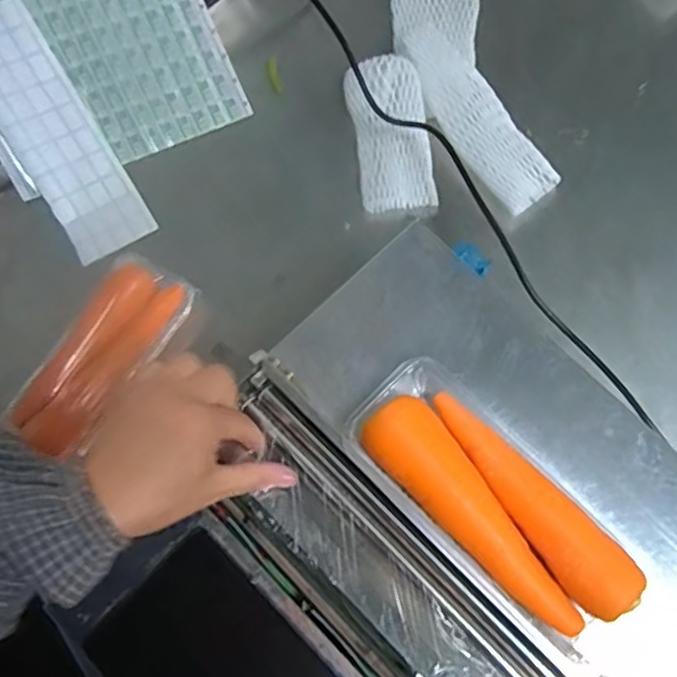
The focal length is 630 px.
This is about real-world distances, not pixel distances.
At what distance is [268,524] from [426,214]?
0.413 meters

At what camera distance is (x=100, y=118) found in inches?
30.28

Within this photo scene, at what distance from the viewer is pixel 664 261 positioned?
68.0 centimetres

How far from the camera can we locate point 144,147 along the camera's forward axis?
30.81 inches

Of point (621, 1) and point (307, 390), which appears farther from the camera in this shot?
point (621, 1)

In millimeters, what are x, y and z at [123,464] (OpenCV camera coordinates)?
(-132, 80, 411)

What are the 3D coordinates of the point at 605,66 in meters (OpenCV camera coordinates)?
(0.337, -0.340, 0.771)

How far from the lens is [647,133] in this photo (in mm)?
738

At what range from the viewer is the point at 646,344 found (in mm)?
648

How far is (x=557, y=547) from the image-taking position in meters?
0.405

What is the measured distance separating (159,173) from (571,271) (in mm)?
488

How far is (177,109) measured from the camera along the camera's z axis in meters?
0.775

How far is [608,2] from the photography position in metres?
0.808

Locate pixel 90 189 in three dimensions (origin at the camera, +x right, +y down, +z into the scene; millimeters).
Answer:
(-275, -167, 763)

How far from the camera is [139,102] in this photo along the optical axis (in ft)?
2.526

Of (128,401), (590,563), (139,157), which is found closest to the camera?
(590,563)

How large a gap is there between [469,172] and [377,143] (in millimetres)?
111

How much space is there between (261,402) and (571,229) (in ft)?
1.383

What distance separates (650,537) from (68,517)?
393mm

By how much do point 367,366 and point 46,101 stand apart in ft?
1.659

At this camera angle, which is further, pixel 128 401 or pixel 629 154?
pixel 629 154

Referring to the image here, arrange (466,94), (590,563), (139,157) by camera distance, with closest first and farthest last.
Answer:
(590,563)
(466,94)
(139,157)

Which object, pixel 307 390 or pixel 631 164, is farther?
pixel 631 164
